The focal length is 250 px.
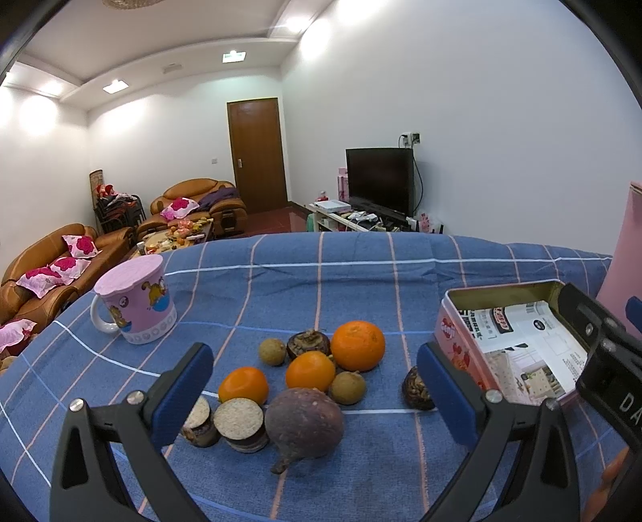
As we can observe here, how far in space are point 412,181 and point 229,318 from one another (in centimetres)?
144.9

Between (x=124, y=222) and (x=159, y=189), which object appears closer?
(x=124, y=222)

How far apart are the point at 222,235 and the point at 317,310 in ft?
10.060

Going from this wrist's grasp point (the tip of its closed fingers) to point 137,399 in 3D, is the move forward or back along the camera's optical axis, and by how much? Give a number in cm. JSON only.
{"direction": "back", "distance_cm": 7.3}

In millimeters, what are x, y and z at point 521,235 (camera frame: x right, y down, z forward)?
(1005, -192, 862)

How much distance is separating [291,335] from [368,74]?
7.174 feet

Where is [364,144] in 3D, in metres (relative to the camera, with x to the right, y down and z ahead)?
(0.447, -1.138, 1.902)

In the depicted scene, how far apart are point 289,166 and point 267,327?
168.62 inches

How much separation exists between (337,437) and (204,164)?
4.295m

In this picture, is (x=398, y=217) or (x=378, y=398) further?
(x=398, y=217)

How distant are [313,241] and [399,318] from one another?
146mm

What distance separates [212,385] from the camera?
18.9cm

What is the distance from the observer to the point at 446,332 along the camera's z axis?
199 millimetres

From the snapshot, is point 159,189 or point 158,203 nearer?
point 158,203

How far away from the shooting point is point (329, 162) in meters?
2.609

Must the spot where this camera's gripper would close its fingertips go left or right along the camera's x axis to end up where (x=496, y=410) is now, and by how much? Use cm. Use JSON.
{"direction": "right", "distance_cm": 5.8}

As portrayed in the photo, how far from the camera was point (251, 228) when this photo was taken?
340.5 centimetres

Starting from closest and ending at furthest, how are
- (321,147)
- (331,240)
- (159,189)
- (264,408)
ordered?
(264,408) → (331,240) → (321,147) → (159,189)

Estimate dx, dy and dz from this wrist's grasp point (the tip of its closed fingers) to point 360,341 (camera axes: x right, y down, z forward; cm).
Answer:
(3.8, 1.9, 6.0)

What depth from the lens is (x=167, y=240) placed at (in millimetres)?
1689

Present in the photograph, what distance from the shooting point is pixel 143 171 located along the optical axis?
309.1 centimetres

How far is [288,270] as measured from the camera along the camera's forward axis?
1.000ft

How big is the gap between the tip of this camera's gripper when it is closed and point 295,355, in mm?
86

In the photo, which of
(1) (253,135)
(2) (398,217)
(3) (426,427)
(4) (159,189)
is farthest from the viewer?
(1) (253,135)

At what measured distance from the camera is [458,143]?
3.493ft

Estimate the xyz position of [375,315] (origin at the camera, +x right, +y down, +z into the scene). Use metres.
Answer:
(0.068, 0.044, 0.261)

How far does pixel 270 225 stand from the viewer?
3.494 metres
